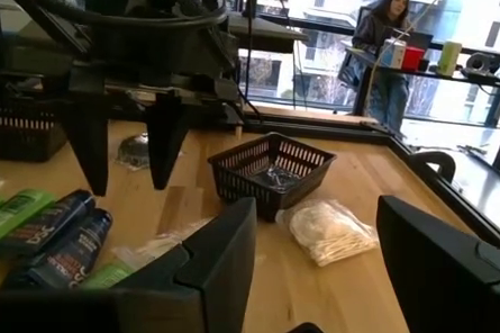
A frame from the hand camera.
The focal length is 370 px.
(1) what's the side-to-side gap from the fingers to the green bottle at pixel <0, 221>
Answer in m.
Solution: Around 0.269 metres to the left.
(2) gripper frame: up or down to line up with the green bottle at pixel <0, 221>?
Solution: It's down.
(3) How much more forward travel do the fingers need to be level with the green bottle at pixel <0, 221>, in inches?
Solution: 7.2 inches in the pointing direction.
